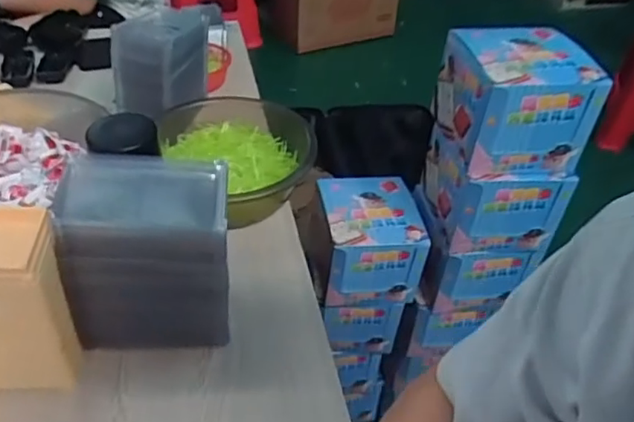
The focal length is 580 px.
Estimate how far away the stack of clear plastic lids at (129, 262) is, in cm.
53.2
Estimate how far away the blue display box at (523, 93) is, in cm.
77.0
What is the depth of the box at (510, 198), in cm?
83.9
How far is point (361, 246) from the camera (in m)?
0.85
